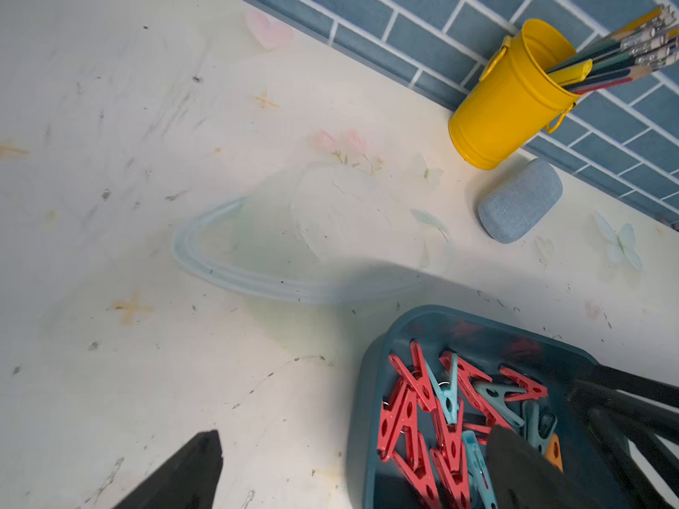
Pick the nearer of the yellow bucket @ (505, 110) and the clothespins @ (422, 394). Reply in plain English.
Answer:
The clothespins is the nearer one.
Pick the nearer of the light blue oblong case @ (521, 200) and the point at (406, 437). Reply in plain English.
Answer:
The point at (406, 437) is the nearer one.
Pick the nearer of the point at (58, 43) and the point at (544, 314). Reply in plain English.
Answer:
The point at (58, 43) is the nearer one.
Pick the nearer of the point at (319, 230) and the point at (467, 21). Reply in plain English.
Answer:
The point at (319, 230) is the nearer one.
